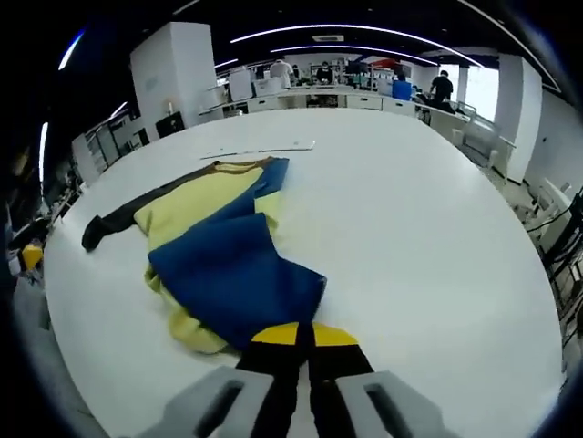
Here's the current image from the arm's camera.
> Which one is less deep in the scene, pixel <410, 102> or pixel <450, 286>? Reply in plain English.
The closer one is pixel <450, 286>.
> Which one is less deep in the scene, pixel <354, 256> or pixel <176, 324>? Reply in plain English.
The closer one is pixel <176, 324>.
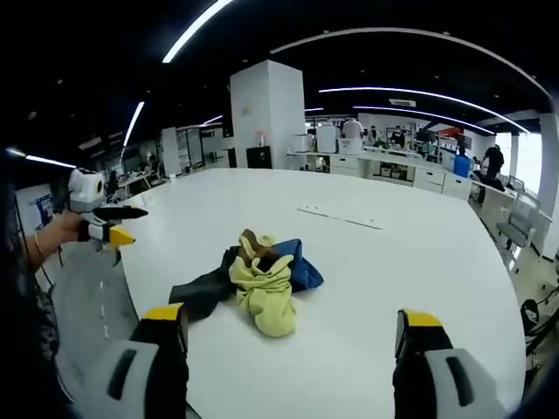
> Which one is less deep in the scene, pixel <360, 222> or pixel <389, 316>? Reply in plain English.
The closer one is pixel <389, 316>.
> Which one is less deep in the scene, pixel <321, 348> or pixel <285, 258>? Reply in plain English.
The closer one is pixel <321, 348>.
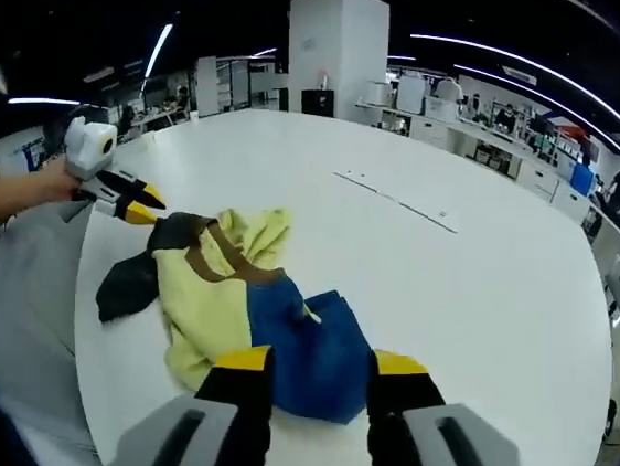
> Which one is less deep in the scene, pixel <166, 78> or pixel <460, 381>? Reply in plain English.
The closer one is pixel <460, 381>.
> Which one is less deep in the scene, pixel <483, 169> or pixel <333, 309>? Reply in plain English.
The closer one is pixel <333, 309>.
